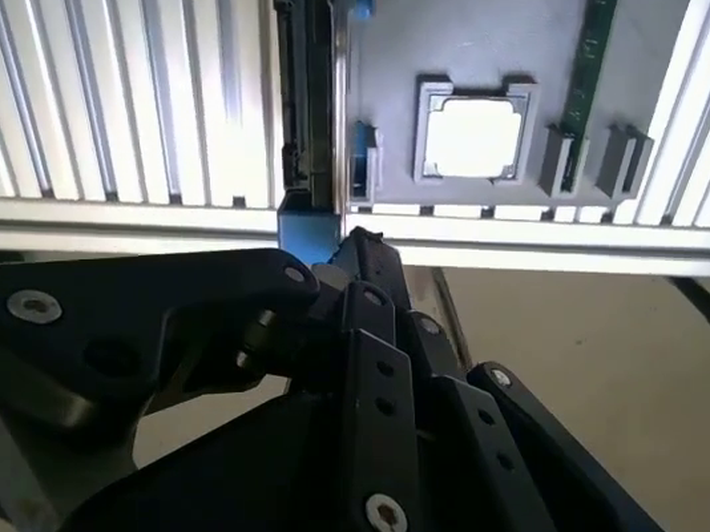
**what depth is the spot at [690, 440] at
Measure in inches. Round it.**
Approximately 59 in

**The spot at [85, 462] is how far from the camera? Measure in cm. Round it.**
Approximately 6 cm

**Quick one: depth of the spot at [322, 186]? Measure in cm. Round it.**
Approximately 17 cm

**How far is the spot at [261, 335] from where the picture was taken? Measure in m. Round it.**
Approximately 0.10 m

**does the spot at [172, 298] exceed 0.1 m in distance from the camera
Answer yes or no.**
No

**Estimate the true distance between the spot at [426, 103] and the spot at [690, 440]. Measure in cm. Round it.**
Approximately 164 cm

